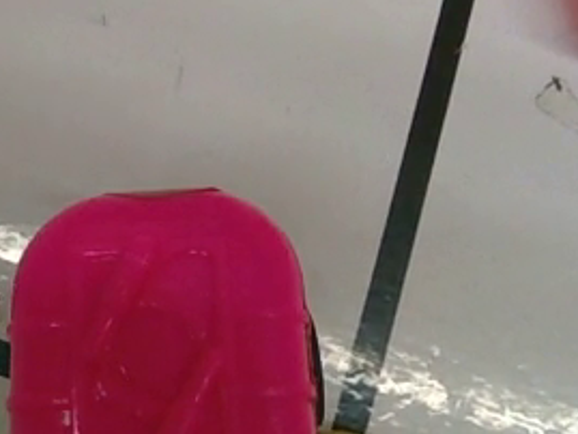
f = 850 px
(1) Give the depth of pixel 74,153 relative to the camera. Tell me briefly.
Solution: Measured from the camera, pixel 74,153 is 101mm away.
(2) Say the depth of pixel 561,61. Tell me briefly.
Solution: The estimated depth of pixel 561,61 from the camera is 114mm.
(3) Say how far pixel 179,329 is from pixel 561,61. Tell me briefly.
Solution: The distance separating pixel 179,329 and pixel 561,61 is roughly 70mm.
